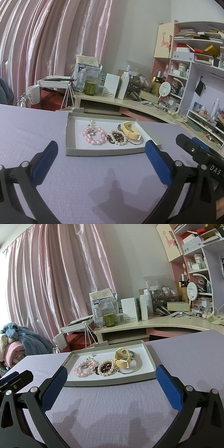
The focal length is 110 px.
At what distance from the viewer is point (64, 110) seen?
637 millimetres

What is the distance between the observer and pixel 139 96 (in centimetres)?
103.8

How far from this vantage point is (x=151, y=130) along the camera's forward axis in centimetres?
46.4

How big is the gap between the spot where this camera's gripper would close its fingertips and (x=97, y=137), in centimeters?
19.9

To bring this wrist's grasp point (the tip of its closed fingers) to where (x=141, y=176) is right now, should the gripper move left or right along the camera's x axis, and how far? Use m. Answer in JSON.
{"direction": "right", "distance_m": 0.088}

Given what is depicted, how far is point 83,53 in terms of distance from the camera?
3.016 ft

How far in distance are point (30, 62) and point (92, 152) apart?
38.55 inches

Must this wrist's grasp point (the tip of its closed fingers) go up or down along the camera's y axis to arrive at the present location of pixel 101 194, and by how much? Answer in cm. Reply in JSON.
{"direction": "down", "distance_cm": 11.9}

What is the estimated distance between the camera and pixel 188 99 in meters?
0.873

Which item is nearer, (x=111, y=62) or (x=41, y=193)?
(x=41, y=193)

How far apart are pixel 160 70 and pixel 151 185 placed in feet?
4.695

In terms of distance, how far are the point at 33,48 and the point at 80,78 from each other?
578mm

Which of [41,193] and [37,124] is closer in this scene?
[41,193]

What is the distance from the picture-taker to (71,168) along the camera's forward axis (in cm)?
19.1

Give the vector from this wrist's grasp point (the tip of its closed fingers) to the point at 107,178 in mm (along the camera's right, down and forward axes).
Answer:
(5, 105, 63)

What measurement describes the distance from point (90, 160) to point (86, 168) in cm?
2.6

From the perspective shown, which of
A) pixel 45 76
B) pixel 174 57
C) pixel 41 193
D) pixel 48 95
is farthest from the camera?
pixel 174 57

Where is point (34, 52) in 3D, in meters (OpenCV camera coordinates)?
(-0.686, -0.546, 0.645)

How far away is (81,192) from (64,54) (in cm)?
102.8

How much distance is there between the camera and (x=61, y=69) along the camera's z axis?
853mm

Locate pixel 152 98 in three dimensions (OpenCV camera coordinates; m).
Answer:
(0.427, -0.136, 1.044)

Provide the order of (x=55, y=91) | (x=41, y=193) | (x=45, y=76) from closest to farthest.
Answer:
(x=41, y=193)
(x=55, y=91)
(x=45, y=76)

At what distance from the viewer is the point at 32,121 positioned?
0.286 meters

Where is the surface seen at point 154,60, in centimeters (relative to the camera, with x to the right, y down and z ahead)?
(57.8, -67.7, 119.6)

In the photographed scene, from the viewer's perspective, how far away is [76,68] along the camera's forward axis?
755 millimetres

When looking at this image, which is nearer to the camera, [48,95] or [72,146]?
[72,146]

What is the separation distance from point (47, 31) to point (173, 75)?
135.0 centimetres
